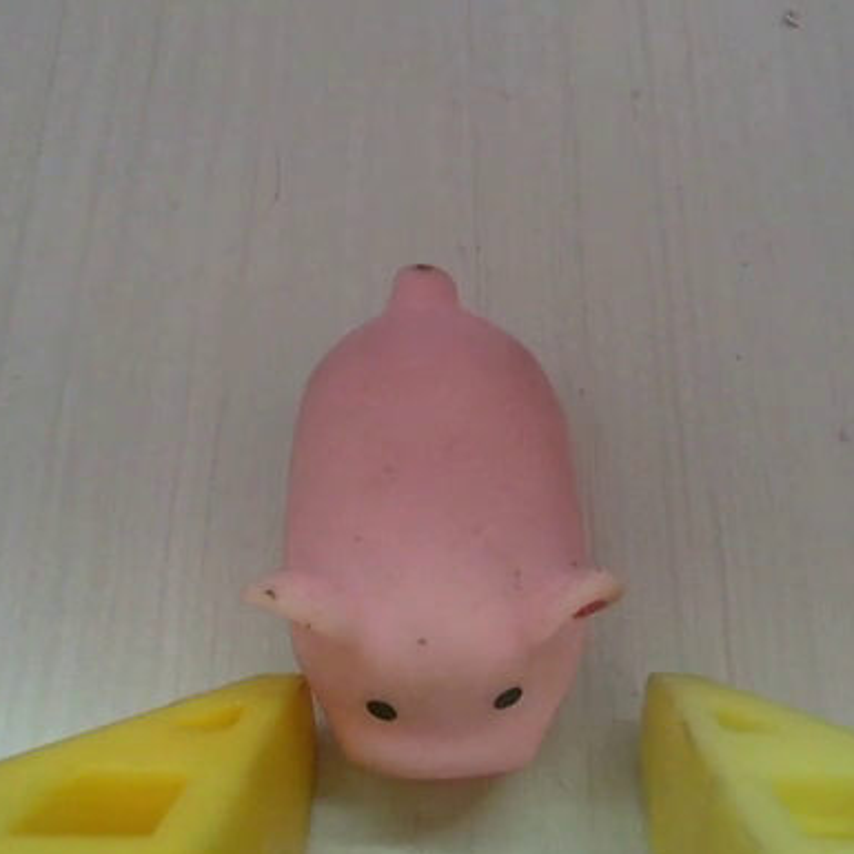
depth at the small pink plastic pig ... 0.077 m
the small pink plastic pig breadth ... 0.032 m
